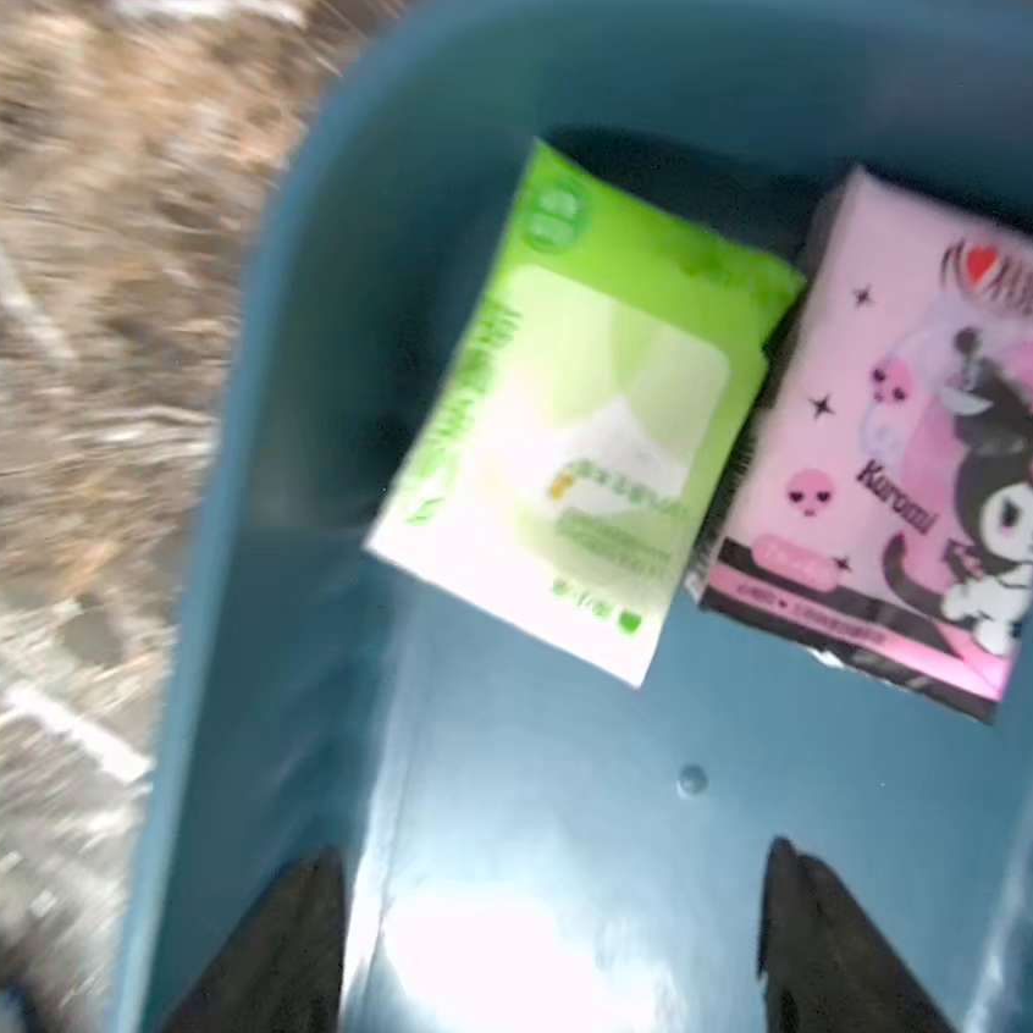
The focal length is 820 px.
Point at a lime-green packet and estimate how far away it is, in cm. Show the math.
Position in the image: (565, 463)
Edges: (501, 618), (674, 217)
Apparent span = √((674 − 501)² + (618 − 217)²) = 437 px
True span ≈ 6.9 cm
Distance from the camera = focal length × true span ÷ apparent span = 820 × 6.9 ÷ 437 = 12.9 cm
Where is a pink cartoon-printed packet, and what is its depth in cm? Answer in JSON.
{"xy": [907, 473], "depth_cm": 13.1}
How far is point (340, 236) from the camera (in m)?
0.121
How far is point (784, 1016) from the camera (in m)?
0.085
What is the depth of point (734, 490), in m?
0.136
